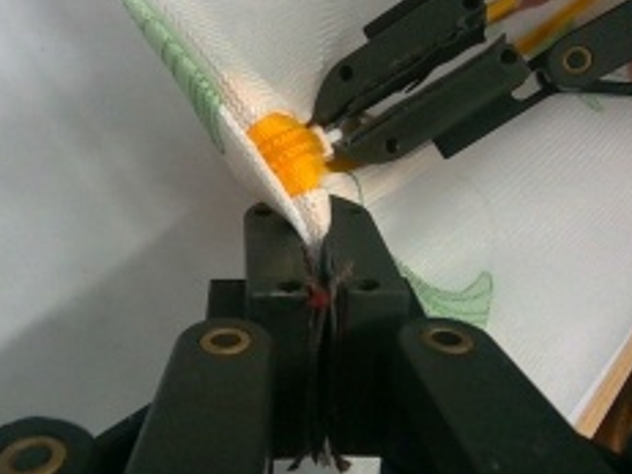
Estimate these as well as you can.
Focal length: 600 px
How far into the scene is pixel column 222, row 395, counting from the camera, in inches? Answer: About 2.5 in
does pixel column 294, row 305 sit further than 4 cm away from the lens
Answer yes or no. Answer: Yes
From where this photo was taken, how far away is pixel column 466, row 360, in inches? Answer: About 2.7 in
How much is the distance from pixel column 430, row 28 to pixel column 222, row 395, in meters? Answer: About 0.112 m
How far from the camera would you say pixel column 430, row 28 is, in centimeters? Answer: About 14.5 cm
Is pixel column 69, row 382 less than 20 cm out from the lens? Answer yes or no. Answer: Yes
